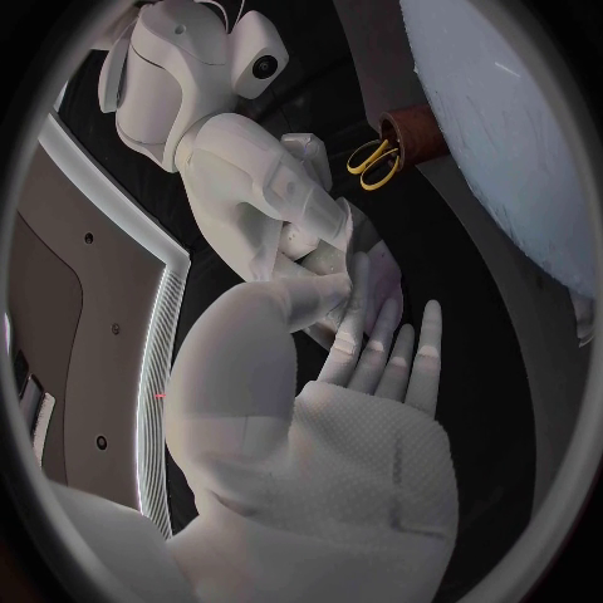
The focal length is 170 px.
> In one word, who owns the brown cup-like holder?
Unknown
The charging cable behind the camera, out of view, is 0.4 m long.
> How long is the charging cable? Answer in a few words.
0.4 m
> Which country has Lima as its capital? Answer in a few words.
Peru
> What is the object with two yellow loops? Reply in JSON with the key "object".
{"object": "scissors"}
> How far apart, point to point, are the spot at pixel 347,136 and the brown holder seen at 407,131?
The Euclidean distance from the spot at pixel 347,136 to the brown holder seen at 407,131 measures 0.881 m.
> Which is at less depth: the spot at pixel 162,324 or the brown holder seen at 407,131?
Between the spot at pixel 162,324 and the brown holder seen at 407,131, the one closer to the camera is the brown holder seen at 407,131.
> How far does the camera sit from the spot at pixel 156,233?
In this image, the depth of the spot at pixel 156,233 is roughly 1.068 m.
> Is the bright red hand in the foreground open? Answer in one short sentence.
The hand in the foreground is open, but it is whitish grey, not bright red.
